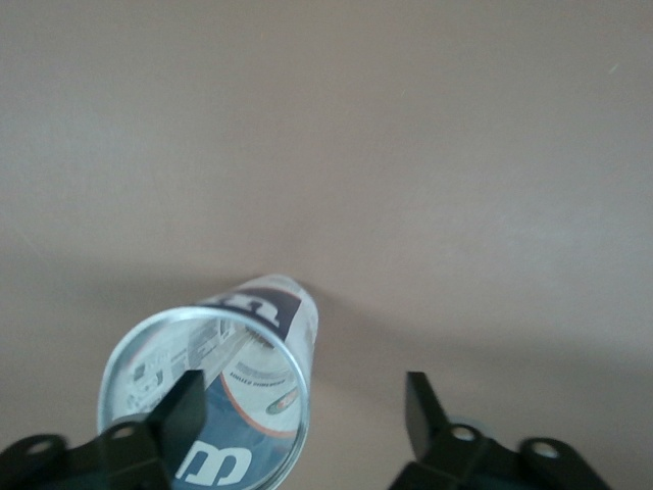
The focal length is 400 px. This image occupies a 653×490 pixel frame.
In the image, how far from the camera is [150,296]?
348 mm

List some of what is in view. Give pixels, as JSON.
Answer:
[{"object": "tennis can", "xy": [260, 306]}]

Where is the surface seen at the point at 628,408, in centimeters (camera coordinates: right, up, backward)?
(26.7, -14.2, -35.1)

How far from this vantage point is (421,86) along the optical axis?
34.9 cm

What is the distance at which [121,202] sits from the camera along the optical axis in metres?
0.347

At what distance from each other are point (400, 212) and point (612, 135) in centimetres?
20.3

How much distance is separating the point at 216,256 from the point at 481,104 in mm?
270

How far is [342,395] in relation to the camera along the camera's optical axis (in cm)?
34.9

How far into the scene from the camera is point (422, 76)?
34.9 cm

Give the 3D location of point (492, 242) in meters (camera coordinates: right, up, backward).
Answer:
(0.144, 0.006, -0.349)

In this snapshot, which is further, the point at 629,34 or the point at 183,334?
the point at 629,34

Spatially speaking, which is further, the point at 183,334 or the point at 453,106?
the point at 453,106

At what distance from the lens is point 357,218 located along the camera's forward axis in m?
0.349

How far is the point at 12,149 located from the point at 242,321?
1.074 feet

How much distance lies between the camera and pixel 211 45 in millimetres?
348

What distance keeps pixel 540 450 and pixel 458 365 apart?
0.262m

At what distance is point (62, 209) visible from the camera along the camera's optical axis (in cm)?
34.7
